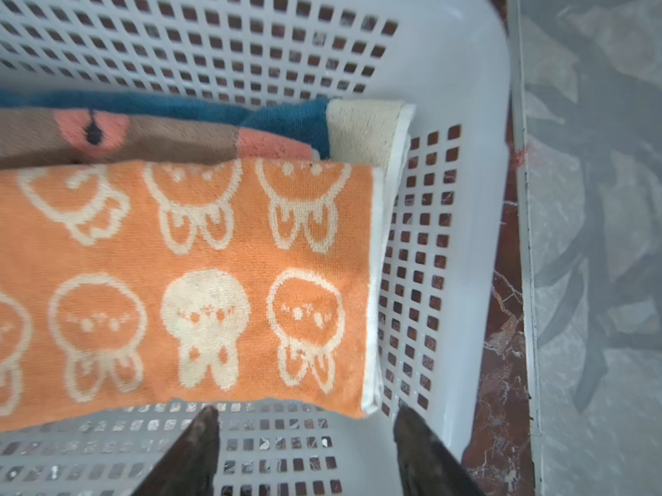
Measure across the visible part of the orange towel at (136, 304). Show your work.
Physical size ≈ 12.9 cm
Opposite edges: (126, 162), (144, 404)
Size in pixels = √((144 - 126)² + (404 - 162)²) = 243 px
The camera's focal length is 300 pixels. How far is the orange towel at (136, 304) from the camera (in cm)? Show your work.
Distance from the camera = focal length · physical size / size in pixels = 300 · 12.9 / 243 = 15.9 cm
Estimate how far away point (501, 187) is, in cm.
14.9
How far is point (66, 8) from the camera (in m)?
0.142
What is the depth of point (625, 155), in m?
0.225
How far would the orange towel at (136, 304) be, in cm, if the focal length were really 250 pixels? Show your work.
Distance from the camera = focal length · physical size / size in pixels = 250 · 12.9 / 243 = 13.3 cm
